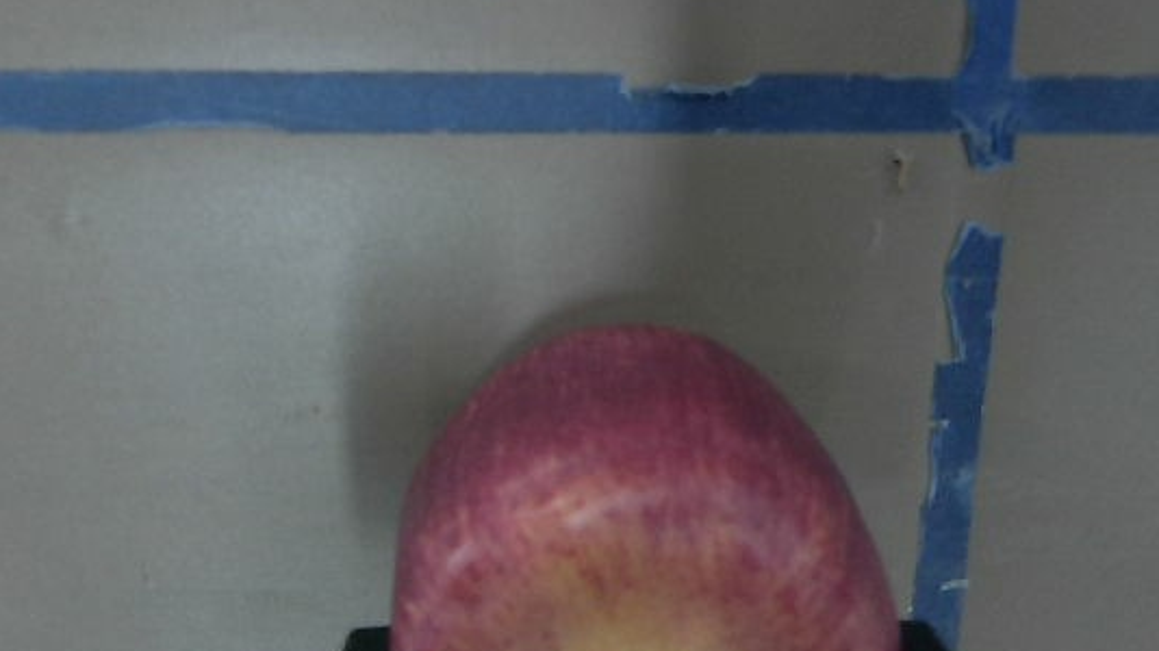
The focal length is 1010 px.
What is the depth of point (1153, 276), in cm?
18.0
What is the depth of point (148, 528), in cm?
18.4
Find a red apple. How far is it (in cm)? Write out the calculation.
Position in the image: (645, 621)
Edge pixels: (398, 573), (882, 573)
Span in the image = 882 − 398 = 484 px
Actual span ≈ 6.6 cm
Distance = focal length × actual span ÷ span in the image = 1010 × 6.6 ÷ 484 = 13.8 cm
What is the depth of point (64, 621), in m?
0.188
